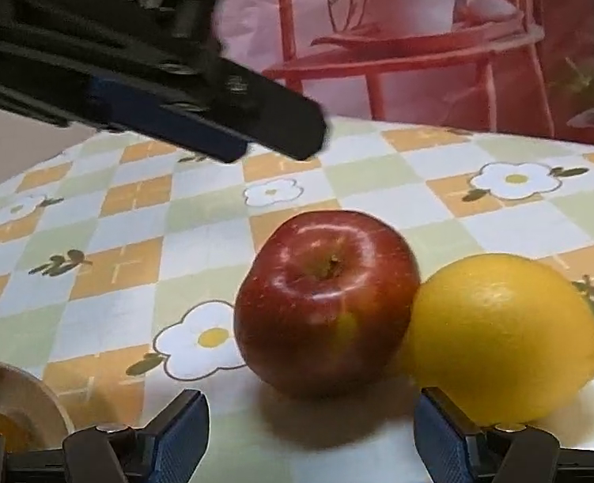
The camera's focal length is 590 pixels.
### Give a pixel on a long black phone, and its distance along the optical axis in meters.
I can't see the long black phone here.

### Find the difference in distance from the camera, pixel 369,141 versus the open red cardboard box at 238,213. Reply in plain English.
I'd need a view that shows the open red cardboard box, and this one doesn't.

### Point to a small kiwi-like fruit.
I can't tell, because I don't see any small kiwi-like fruit.

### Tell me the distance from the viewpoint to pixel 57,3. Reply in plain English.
Seen from the camera, pixel 57,3 lies at a depth of 0.093 meters.

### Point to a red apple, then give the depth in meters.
326,303, 0.181 meters

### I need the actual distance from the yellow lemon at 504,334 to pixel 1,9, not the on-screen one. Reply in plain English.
The segment joining the yellow lemon at 504,334 and pixel 1,9 has a length of 0.147 meters.

